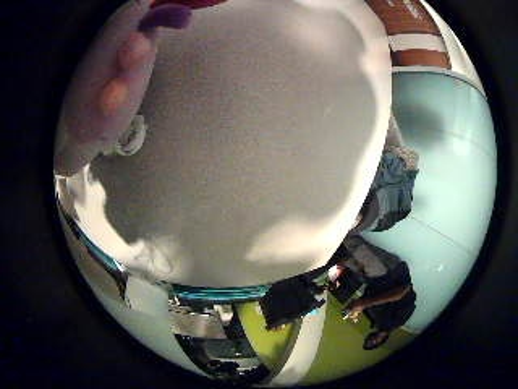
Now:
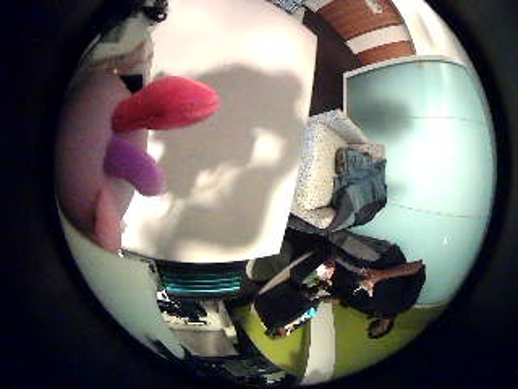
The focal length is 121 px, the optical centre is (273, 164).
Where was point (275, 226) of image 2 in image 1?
[338, 238]
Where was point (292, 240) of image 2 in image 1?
hidden
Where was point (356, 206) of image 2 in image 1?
[382, 212]
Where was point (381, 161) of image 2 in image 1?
[413, 170]
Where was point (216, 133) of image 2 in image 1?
[315, 94]
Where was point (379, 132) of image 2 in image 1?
[411, 137]
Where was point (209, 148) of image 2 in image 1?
[302, 118]
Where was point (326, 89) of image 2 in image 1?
hidden
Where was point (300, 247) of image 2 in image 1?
hidden
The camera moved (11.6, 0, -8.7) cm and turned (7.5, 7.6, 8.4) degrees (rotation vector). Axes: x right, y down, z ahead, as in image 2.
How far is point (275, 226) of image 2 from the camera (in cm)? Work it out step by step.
In image 1: (338, 238)
Lens distortion: too large to triangulate
Depth by eye ≈ 27.9 cm
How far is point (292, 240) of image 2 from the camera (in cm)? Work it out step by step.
In image 1: hidden, so can't triangulate
Depth by eye ≈ 136.7 cm
